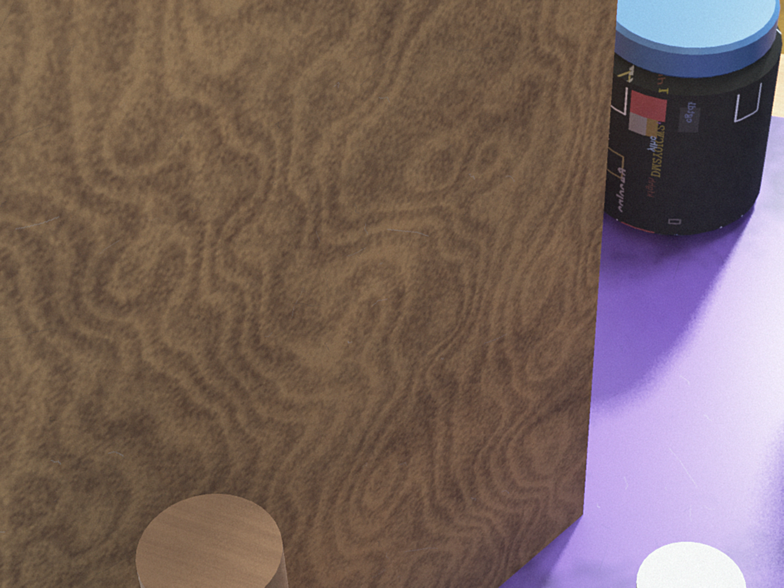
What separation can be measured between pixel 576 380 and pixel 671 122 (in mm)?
162

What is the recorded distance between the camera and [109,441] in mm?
412

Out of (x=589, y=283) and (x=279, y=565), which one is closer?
(x=279, y=565)

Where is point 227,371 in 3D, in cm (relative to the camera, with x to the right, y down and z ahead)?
(-4.2, 2.0, 43.3)

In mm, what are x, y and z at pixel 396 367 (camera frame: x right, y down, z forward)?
(1, 21, 491)

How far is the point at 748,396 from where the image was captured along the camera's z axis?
680 mm

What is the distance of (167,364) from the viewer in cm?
41.3

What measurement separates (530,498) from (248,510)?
25.8 centimetres

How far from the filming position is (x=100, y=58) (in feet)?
1.140

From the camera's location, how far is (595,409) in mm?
678

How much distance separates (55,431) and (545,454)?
236 mm

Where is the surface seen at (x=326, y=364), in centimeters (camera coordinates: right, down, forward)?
(-1.8, 1.9, 46.4)

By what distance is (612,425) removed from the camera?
0.671 meters

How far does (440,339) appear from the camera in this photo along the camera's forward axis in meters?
0.501

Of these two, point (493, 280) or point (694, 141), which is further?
point (694, 141)

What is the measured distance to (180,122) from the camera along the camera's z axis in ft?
1.227

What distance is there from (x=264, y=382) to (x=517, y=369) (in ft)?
0.401

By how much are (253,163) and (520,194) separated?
11.6 centimetres

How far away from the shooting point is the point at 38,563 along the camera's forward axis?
0.416 metres

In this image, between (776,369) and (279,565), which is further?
(776,369)

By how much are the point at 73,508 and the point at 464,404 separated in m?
0.154

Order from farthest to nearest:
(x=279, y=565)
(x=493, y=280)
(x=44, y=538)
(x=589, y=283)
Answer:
(x=589, y=283), (x=493, y=280), (x=44, y=538), (x=279, y=565)

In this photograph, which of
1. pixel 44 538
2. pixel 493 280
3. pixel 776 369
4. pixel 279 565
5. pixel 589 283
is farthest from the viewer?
pixel 776 369
